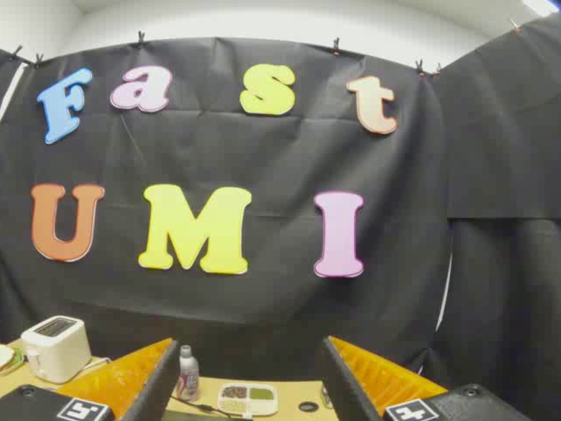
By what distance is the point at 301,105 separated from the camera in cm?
97.8

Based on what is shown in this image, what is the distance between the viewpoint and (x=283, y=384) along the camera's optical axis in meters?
0.673

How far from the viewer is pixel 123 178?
846 millimetres

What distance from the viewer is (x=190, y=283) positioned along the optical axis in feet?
2.687

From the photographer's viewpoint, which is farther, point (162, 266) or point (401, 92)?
point (401, 92)

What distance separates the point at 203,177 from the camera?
889 mm

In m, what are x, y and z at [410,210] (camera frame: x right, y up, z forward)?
(0.443, 0.007, 0.884)

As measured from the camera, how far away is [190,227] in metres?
0.850

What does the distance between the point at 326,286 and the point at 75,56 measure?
1.610 m

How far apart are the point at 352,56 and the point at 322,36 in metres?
0.204

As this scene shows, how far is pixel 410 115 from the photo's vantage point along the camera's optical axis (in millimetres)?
964

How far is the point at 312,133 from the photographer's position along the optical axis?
3.107 ft

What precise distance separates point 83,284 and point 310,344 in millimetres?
816

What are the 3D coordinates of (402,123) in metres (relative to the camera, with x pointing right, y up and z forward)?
(0.472, 0.385, 0.963)

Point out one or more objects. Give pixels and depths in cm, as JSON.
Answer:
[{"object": "bottle", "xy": [187, 374], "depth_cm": 54.4}, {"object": "snack tray", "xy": [247, 399], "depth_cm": 57.5}]

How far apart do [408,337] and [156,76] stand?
1447 mm

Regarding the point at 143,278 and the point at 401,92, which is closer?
the point at 143,278

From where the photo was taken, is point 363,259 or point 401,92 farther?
point 401,92
